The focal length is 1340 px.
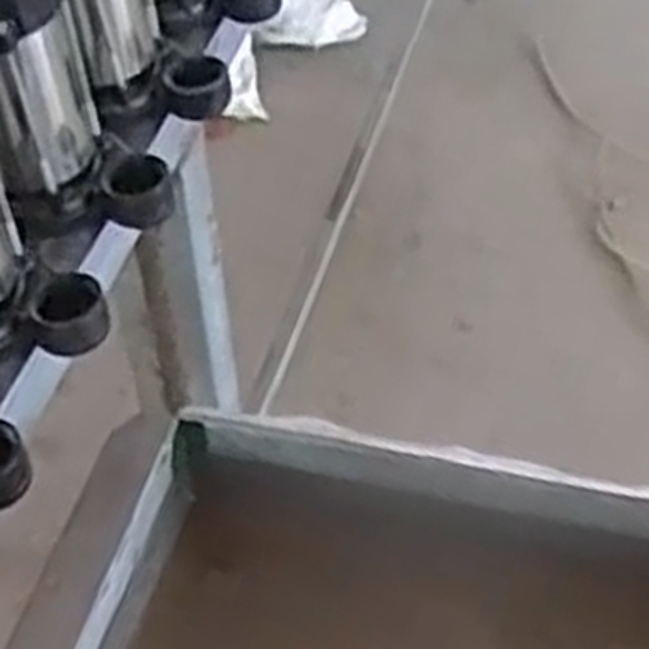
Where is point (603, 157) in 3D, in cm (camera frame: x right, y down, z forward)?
(49.5, -29.6, 237.3)

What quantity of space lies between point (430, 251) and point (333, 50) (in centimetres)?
66.8

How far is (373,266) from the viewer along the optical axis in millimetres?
2111

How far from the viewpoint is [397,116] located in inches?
93.27

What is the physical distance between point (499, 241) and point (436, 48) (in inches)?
21.72

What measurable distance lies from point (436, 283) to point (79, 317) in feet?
3.989

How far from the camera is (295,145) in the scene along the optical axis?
2.339m

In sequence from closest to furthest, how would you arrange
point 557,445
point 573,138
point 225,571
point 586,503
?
point 586,503, point 225,571, point 557,445, point 573,138

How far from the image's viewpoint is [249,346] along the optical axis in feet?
6.026

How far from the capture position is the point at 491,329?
204.1 centimetres

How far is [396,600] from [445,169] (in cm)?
133.9

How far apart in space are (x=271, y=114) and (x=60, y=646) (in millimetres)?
1765

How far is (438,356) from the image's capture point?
2.001 meters

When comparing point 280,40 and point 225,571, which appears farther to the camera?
point 280,40

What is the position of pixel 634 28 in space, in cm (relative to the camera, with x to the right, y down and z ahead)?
(61.4, -58.7, 264.5)

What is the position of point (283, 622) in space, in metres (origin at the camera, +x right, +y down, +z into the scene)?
(-0.031, 0.227, 1.029)

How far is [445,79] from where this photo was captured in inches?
98.36

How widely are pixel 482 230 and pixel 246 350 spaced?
1.844 feet

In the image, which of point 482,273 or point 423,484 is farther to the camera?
point 482,273

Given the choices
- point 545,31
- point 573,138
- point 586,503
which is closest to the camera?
point 586,503

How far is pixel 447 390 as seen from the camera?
6.447 feet

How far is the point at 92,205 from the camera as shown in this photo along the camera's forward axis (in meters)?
1.045

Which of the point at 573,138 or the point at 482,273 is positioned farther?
the point at 573,138
